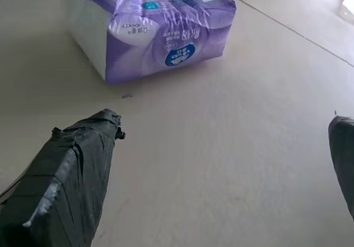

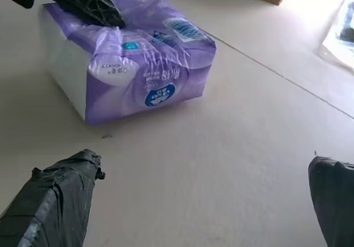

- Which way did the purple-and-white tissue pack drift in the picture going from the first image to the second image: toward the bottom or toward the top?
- Toward the bottom
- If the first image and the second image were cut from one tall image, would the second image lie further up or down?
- Up
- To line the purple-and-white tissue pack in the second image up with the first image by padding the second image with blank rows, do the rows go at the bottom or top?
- Bottom
